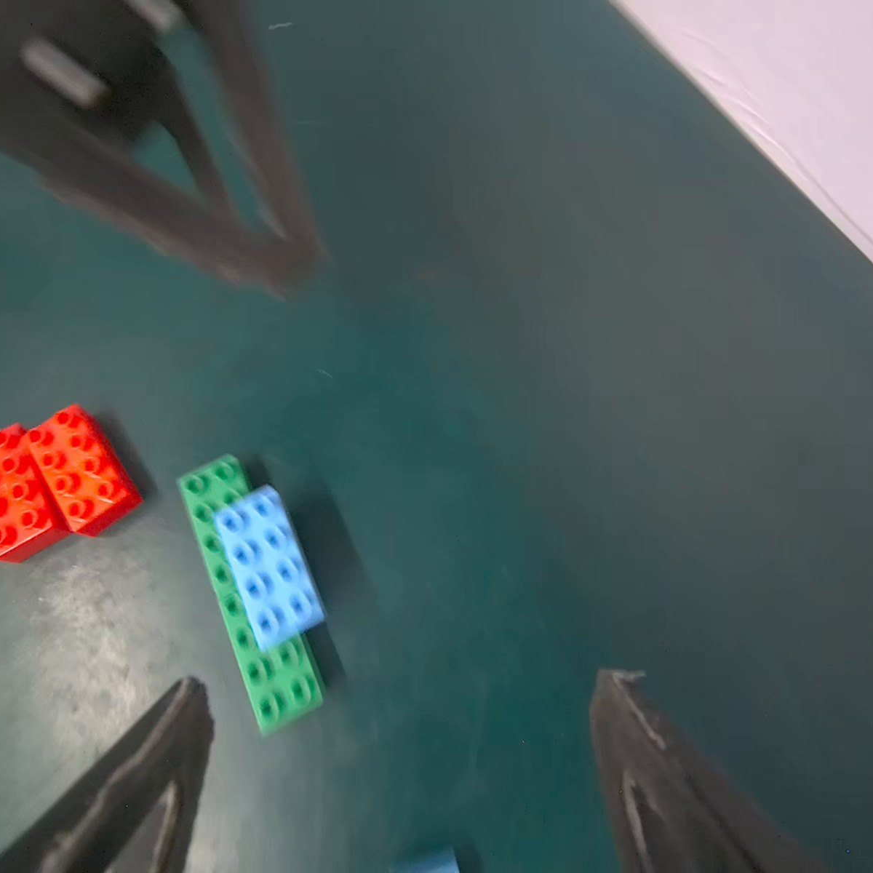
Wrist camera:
Is the blue brick seen at (250, 522) narrower than 6.9 cm or not?
A: Yes
B: No
Answer: A
To head to the green building block seen at (279, 674), should the blue brick seen at (250, 522) move down or up in the image?
A: up
B: down
Answer: B
